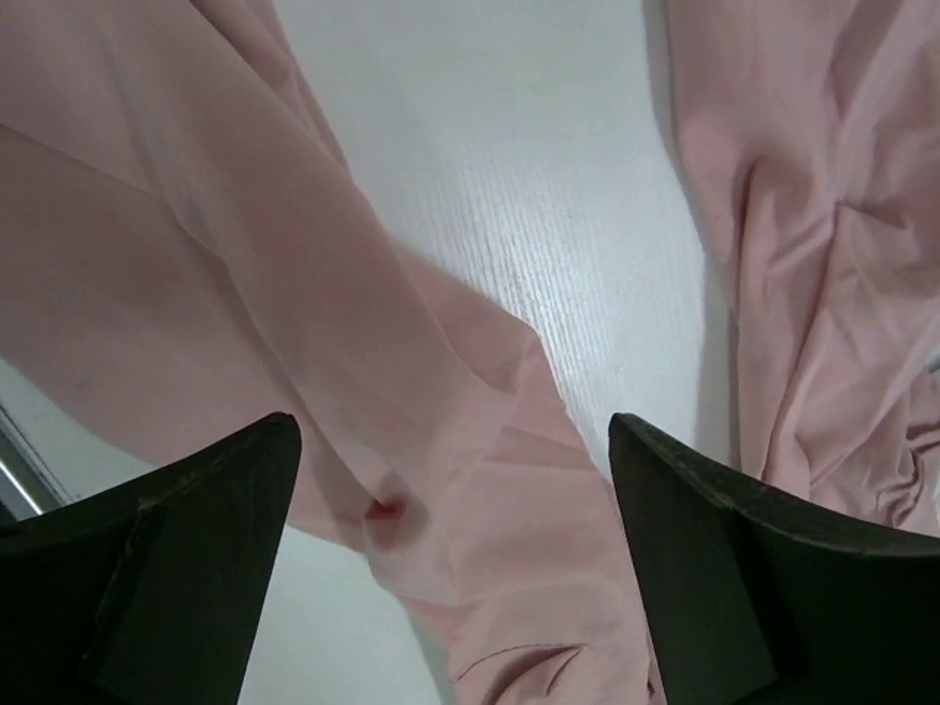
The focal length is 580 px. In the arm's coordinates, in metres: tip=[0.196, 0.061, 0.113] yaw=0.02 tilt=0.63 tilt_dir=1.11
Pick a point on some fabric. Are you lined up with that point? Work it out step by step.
Fabric: pixel (203, 278)
Where the gripper would land if lowered straight down: (398, 344)
Offset right in the picture ≈ -0.066 m
Offset up in the picture ≈ 0.024 m
Picture right, in the arm's axes = (cos(yaw), sin(yaw)) = (cos(0.02), sin(0.02)) = (1.000, 0.020)
Picture up, in the arm's axes = (-sin(yaw), cos(yaw)) = (-0.020, 1.000)
Move = offset right · picture right + offset up · picture up = -0.066 · (1.000, 0.020) + 0.024 · (-0.020, 1.000) = (-0.066, 0.023) m
Goal = tip + move = (0.196, 0.061) + (-0.066, 0.023) = (0.130, 0.084) m
Length of the move = √((-0.066)² + 0.023²) = 0.070 m
Lined up (within 0.02 m)? 0.070 ≥ 0.02, so no
